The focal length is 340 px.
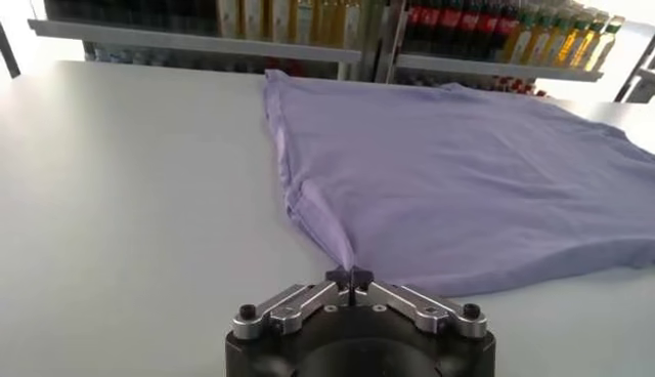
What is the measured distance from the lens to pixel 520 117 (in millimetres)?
543

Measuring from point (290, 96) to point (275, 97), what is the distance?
0.086ft

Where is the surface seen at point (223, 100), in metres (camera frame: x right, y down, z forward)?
(-0.136, -0.121, 0.440)

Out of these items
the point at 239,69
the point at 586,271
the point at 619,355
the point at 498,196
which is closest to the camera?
the point at 619,355

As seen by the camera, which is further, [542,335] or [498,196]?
[498,196]

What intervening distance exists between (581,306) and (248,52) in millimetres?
992

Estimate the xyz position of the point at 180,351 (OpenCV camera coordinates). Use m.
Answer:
(-0.079, 0.084, 0.180)

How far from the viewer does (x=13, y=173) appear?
0.273m

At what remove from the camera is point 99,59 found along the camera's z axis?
1.114 meters

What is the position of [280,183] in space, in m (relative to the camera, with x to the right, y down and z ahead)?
(-0.043, -0.009, 0.313)

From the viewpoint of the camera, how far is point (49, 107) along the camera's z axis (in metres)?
0.365

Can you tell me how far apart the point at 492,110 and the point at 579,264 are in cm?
34.8

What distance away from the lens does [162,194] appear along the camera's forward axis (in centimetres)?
27.8

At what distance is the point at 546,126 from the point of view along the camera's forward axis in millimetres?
524

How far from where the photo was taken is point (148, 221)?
25.2 cm

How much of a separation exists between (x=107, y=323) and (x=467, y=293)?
0.238 metres

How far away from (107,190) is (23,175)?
0.069m

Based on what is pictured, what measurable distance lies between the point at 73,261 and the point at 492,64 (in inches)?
51.31

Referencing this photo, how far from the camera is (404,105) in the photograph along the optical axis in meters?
0.515

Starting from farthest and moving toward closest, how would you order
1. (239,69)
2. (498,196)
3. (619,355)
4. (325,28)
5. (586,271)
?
1. (239,69)
2. (325,28)
3. (498,196)
4. (586,271)
5. (619,355)

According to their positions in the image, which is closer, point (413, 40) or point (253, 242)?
point (253, 242)

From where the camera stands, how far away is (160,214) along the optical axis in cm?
26.0

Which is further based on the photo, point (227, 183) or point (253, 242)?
point (227, 183)
